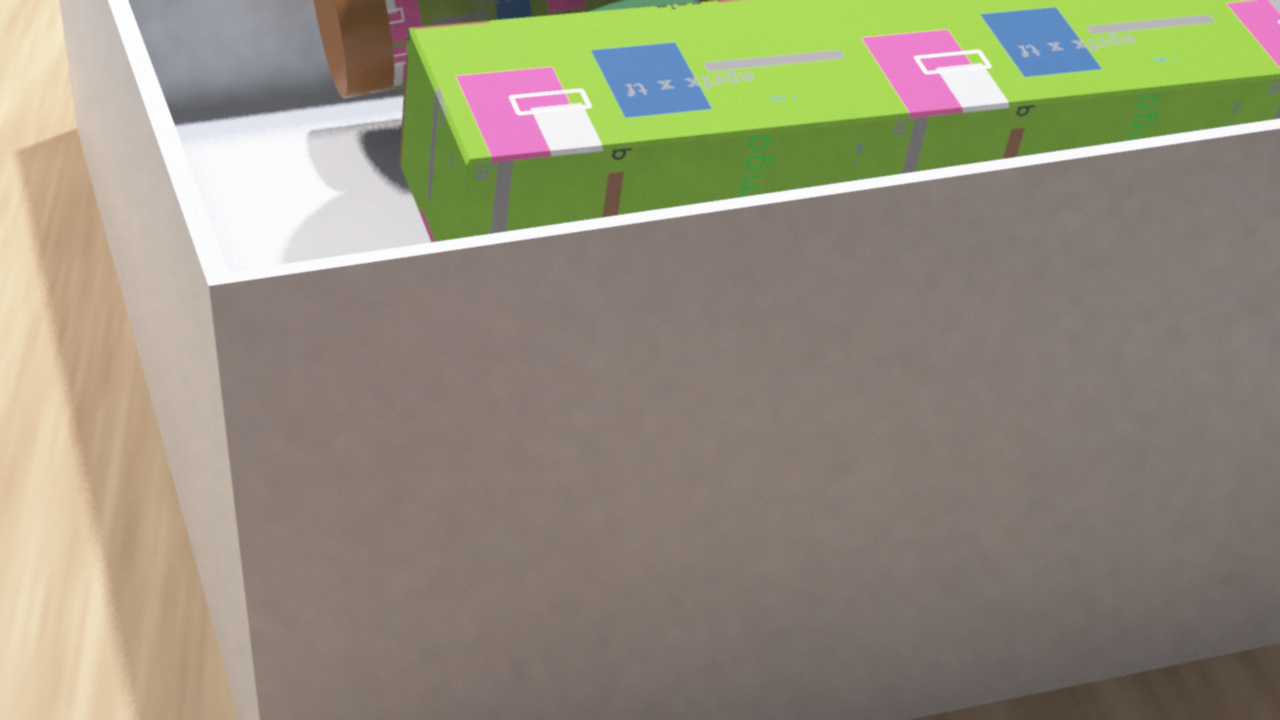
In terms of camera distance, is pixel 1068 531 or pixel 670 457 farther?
pixel 1068 531

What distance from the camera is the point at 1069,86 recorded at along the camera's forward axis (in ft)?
1.645

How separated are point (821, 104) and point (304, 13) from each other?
36.5cm

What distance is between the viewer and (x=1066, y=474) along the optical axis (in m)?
0.487

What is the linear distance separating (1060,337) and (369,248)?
290 mm

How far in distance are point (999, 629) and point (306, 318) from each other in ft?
0.537

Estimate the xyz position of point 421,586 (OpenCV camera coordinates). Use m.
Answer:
(-0.041, 0.042, 0.454)

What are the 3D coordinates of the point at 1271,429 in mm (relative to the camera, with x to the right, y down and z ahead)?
(129, 14, 498)

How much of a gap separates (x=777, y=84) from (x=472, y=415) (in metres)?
0.099

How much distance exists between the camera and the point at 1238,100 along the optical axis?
20.26 inches

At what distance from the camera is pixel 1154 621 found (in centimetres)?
51.1

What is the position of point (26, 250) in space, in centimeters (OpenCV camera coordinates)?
(-18.2, -3.2, 72.4)

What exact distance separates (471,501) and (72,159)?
0.382 meters

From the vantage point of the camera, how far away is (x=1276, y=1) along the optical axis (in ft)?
2.089

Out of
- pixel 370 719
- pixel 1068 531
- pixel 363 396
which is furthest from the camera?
pixel 1068 531

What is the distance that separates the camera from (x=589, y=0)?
0.756 m

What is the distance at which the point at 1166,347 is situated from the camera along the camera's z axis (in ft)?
1.578

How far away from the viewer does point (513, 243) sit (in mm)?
429

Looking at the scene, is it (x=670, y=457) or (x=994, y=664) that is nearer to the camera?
(x=670, y=457)

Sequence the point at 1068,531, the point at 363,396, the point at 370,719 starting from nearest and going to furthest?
the point at 363,396, the point at 370,719, the point at 1068,531

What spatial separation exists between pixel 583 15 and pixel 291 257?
0.757 feet

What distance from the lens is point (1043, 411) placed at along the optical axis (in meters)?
0.479
